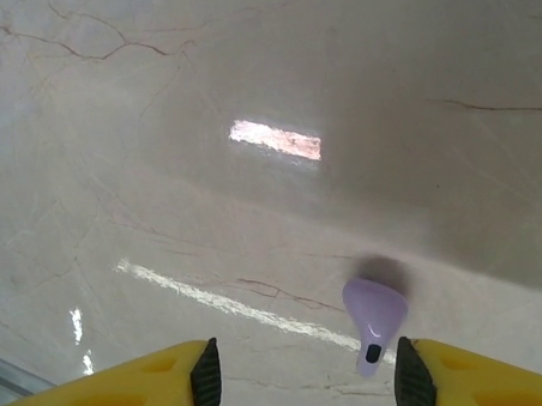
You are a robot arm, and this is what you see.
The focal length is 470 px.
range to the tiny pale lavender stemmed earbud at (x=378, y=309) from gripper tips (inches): 1.2
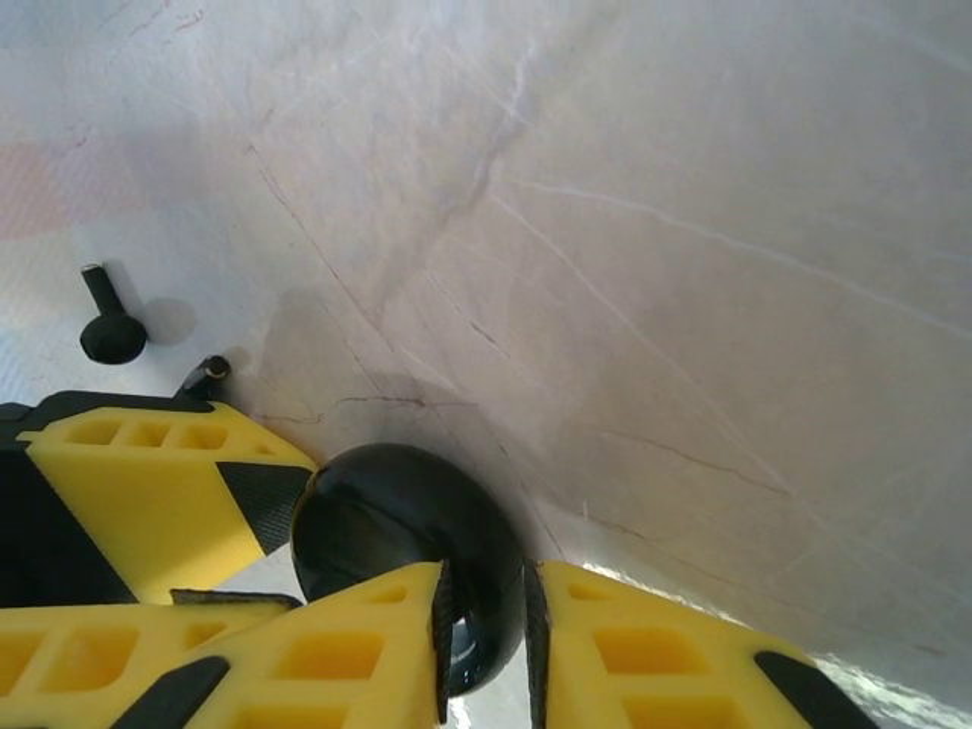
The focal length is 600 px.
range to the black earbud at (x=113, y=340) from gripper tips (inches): 5.7
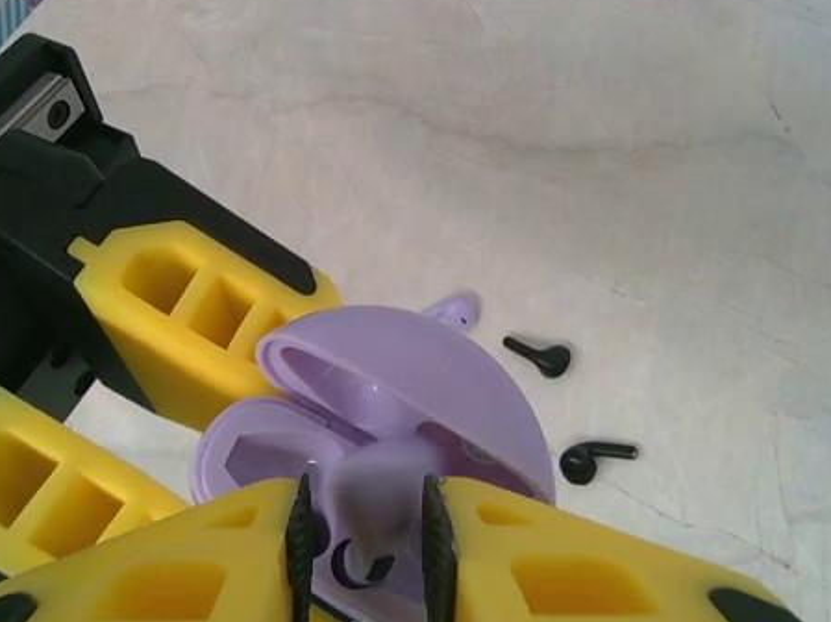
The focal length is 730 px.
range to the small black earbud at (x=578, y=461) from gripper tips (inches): 9.7
